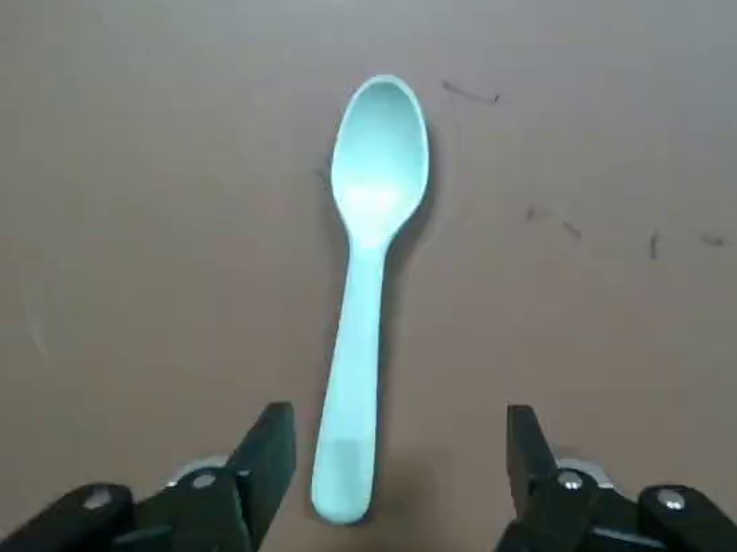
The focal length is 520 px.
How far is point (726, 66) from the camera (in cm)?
16.9
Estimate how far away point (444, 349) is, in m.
0.183
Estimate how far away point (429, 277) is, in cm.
18.2
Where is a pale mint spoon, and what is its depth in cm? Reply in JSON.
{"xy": [366, 277], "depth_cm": 17.5}
